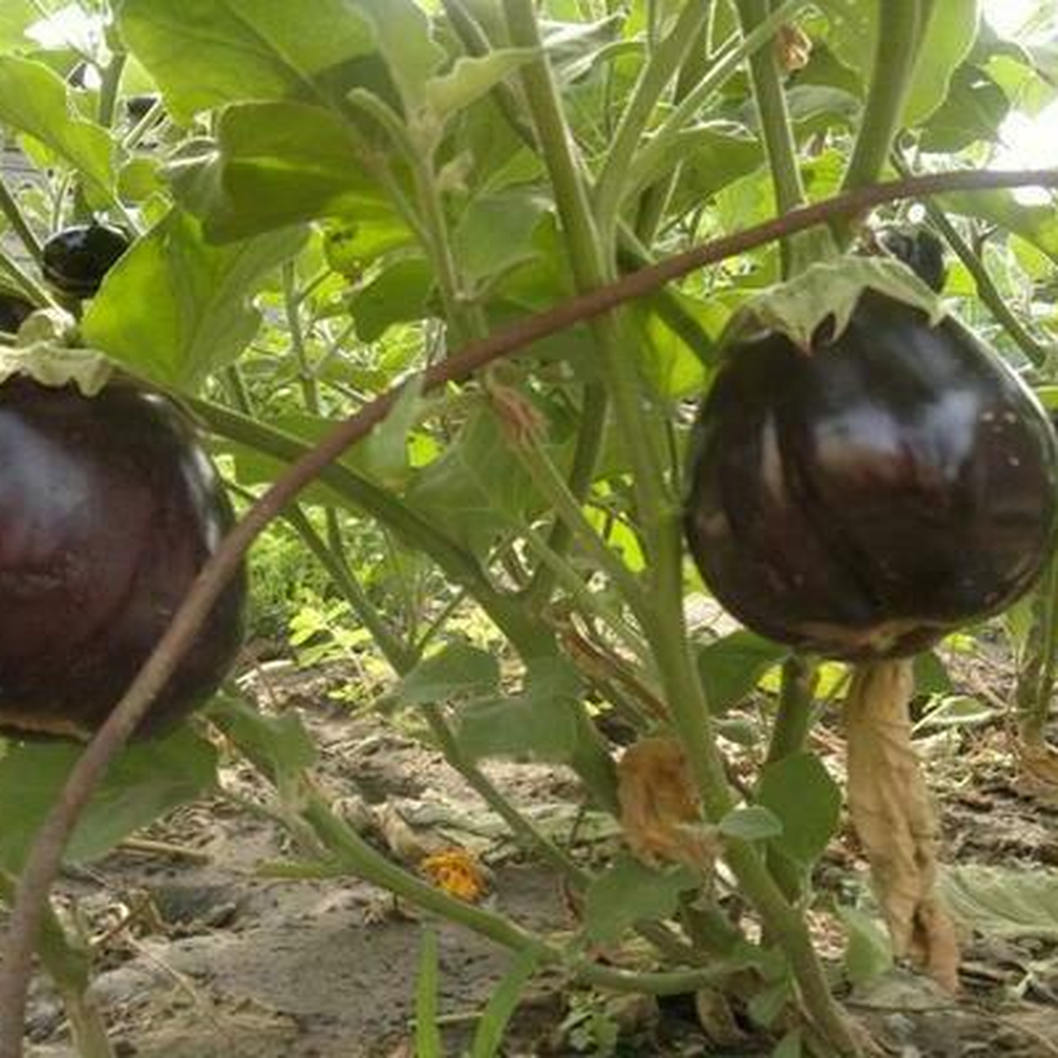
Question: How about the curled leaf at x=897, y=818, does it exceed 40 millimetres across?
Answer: No.

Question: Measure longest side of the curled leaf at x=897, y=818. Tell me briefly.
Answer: End to end, the curled leaf at x=897, y=818 spans about 100 millimetres.

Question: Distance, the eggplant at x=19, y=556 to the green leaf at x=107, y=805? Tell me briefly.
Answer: The distance of the eggplant at x=19, y=556 from the green leaf at x=107, y=805 is about 147 millimetres.

